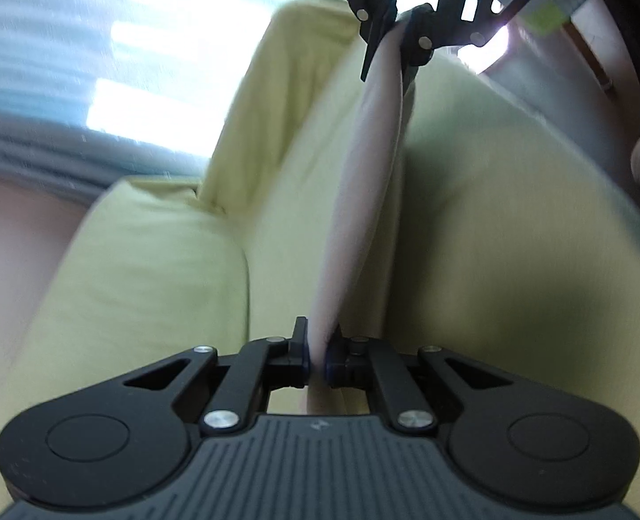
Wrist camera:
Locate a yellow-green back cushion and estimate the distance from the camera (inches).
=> (149,281), 22.8 inches
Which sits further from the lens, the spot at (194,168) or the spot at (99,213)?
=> spot at (194,168)
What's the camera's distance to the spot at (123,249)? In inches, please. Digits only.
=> 24.2
